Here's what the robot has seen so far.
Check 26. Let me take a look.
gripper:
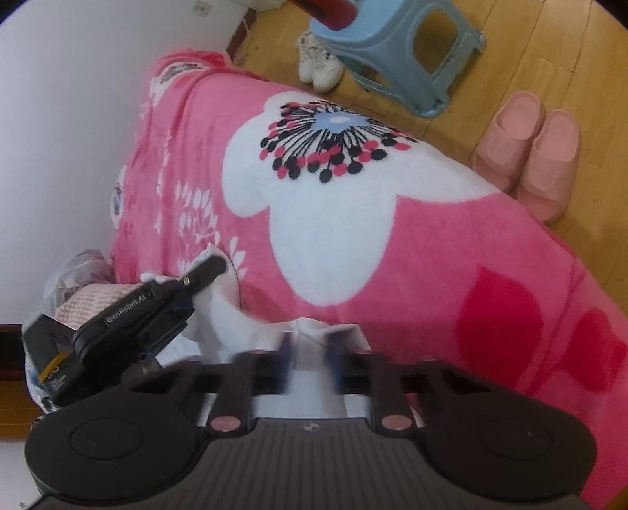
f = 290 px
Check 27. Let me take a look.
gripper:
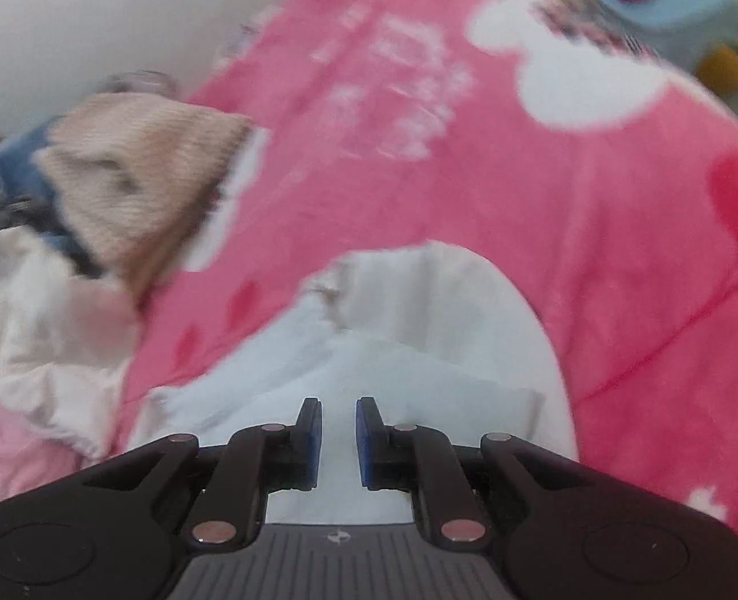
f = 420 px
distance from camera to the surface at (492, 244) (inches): 7.5
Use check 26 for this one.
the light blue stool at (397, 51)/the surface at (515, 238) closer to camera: surface at (515, 238)
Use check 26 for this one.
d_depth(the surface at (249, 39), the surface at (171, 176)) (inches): 31.6
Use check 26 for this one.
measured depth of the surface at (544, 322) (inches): 3.7
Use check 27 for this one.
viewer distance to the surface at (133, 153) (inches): 16.7
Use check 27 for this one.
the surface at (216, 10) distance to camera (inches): 50.3
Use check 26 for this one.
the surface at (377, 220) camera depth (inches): 5.7
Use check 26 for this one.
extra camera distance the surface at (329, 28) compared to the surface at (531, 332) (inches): 13.4
